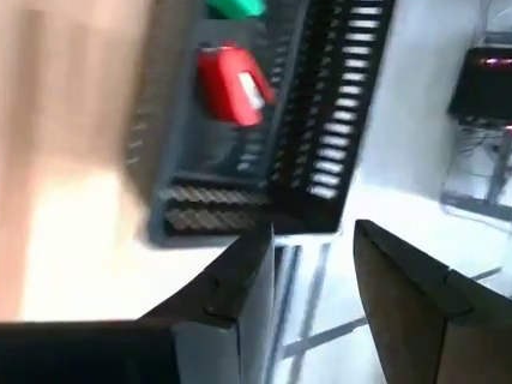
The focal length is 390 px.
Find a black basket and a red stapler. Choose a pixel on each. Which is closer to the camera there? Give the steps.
Black basket: pixel (239, 157), depth ≈ 20.7 cm
Red stapler: pixel (233, 82), depth ≈ 17.2 cm
Comparison: 17.2 < 20.7
Closer to the camera: red stapler
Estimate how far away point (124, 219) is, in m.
0.171
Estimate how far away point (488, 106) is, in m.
2.330
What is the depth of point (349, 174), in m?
0.197
